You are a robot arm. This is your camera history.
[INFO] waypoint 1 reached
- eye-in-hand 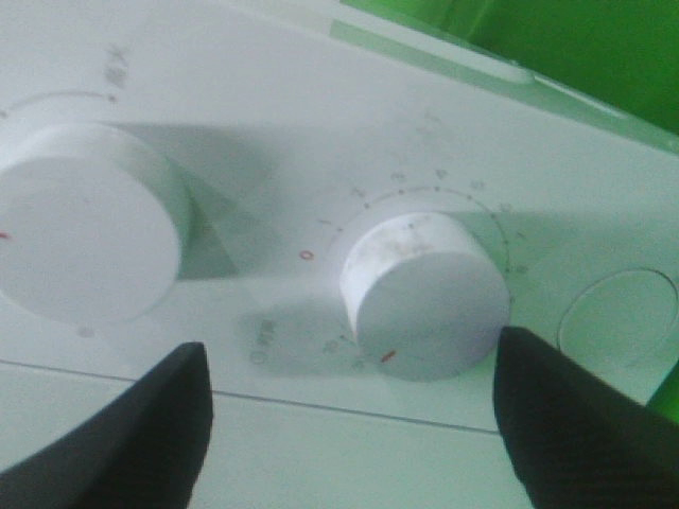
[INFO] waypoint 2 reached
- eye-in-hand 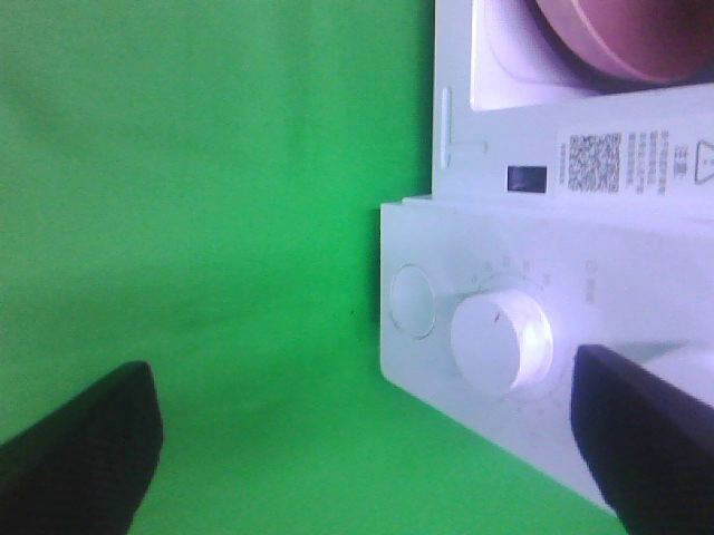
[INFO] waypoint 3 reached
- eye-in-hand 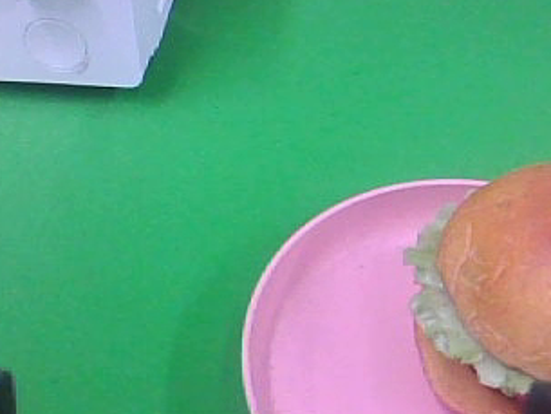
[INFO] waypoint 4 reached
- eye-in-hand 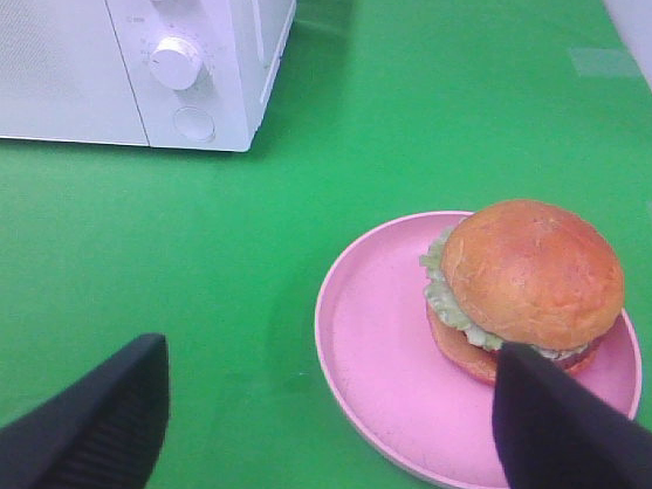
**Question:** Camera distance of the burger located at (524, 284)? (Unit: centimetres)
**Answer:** 32.3

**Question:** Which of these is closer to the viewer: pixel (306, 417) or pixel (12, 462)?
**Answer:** pixel (12, 462)

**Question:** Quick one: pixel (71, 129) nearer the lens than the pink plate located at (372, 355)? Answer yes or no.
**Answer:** No.

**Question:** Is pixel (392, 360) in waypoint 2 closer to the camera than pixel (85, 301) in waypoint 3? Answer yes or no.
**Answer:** Yes.

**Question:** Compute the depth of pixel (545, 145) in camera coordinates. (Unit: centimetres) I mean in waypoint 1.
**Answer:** 11.5

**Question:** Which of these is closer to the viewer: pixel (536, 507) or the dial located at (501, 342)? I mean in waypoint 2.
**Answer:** dial located at (501, 342)

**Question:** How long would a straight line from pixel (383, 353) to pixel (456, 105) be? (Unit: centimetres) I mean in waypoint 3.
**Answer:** 18.5

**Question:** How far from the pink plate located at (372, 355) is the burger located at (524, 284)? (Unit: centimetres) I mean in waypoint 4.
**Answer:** 12.2

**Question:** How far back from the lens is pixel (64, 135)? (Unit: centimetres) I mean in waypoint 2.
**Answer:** 21.3

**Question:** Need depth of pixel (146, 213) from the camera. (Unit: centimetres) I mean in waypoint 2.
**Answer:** 23.4

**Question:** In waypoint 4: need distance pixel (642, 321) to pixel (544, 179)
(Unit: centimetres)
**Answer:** 15.3

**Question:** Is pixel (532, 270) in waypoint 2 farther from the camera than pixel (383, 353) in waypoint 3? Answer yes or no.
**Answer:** No.

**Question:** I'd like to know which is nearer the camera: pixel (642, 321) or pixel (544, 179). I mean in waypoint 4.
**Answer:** pixel (642, 321)

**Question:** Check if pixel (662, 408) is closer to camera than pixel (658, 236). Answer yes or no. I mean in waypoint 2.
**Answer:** Yes.

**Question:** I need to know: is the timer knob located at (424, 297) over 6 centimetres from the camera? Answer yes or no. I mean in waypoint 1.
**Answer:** Yes.

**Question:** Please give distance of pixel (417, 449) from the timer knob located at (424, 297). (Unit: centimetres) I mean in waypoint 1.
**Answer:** 6.9

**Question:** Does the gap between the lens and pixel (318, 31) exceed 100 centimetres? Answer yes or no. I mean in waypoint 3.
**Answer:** No.

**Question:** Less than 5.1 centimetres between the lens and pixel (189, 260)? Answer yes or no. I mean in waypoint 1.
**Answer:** No.

